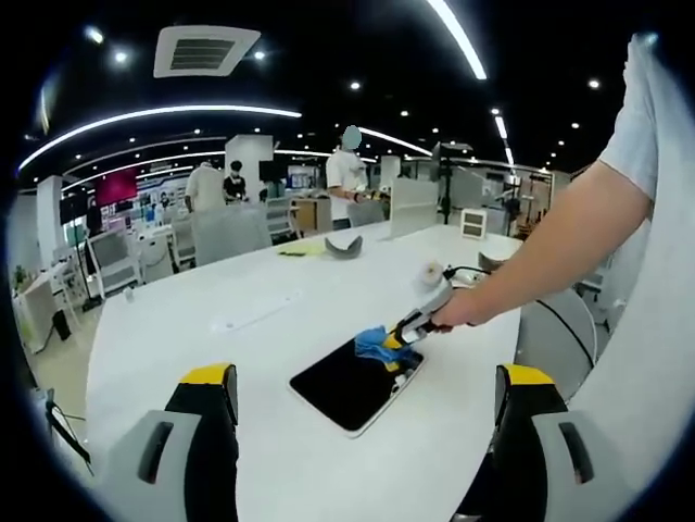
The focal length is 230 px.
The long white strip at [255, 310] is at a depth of 59.6 cm.
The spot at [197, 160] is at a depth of 493.5 cm.
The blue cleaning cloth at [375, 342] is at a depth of 45.1 cm.
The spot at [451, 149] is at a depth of 520.4 cm.
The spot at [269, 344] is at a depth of 46.8 cm.
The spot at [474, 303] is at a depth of 32.4 cm.
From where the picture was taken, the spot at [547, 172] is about 435.0 cm away.
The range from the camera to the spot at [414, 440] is 26.1 cm.
